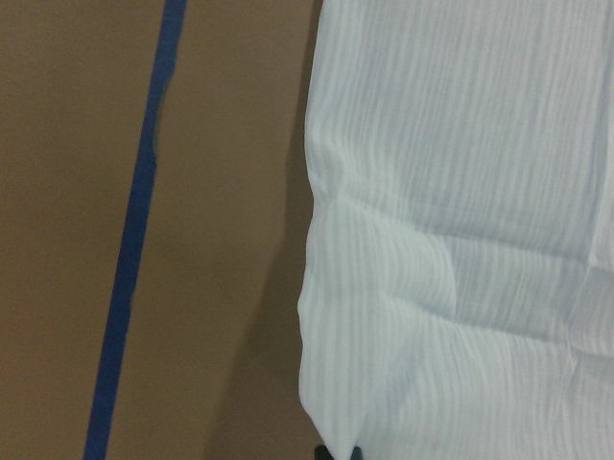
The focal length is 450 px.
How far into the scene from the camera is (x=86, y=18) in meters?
0.20

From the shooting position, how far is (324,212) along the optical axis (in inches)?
7.89

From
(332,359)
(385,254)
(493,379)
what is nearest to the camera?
(332,359)

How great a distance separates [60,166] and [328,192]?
0.402 ft

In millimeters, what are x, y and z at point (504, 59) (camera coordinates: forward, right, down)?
(220, 97, -86)

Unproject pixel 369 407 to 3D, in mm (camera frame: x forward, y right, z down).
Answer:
(158, 22, 62)

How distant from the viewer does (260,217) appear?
0.689 ft

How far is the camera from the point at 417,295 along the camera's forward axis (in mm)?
201

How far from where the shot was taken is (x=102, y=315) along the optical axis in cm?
20.4

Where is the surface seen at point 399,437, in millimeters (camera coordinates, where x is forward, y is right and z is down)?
(182, 38, 84)

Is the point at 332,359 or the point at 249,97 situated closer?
the point at 332,359

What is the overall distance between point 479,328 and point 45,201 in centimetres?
21.2

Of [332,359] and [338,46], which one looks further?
[338,46]

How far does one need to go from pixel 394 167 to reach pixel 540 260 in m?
0.09

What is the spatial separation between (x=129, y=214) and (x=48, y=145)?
48mm

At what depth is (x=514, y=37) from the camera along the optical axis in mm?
221

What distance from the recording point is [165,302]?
20.6 cm

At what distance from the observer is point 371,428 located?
0.16m

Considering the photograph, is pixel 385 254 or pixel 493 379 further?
pixel 493 379

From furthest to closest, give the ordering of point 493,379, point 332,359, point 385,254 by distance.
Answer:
point 493,379, point 385,254, point 332,359

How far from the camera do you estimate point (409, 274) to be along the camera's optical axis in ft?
0.65

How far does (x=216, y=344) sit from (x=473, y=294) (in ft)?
0.41

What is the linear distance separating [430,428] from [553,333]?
0.08 meters
